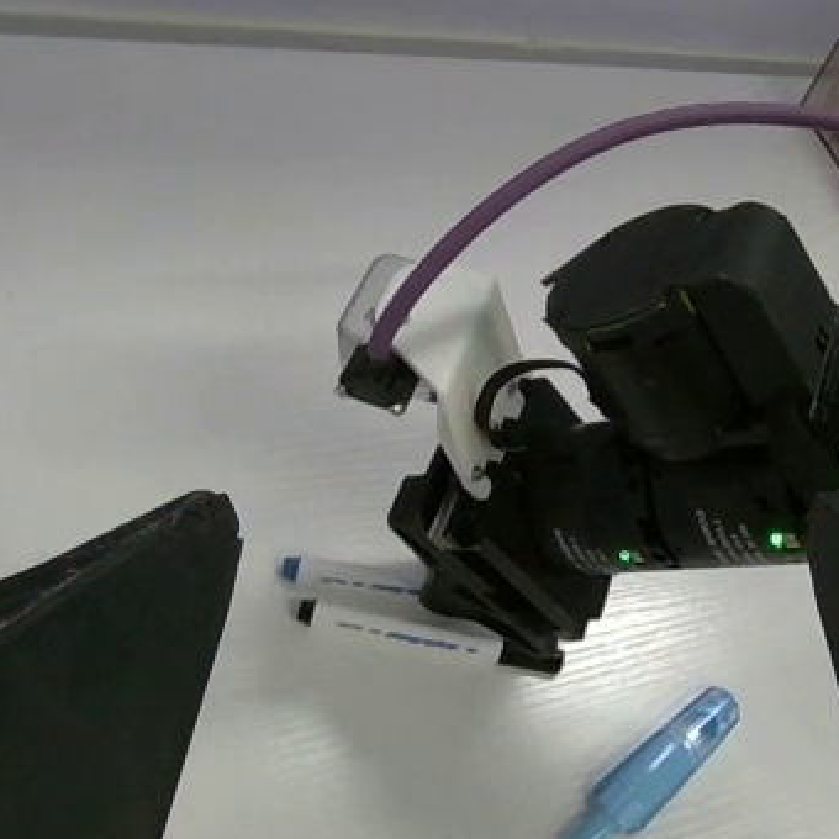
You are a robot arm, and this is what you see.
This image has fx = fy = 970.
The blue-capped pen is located 31 centimeters from the end effector's fingertips.
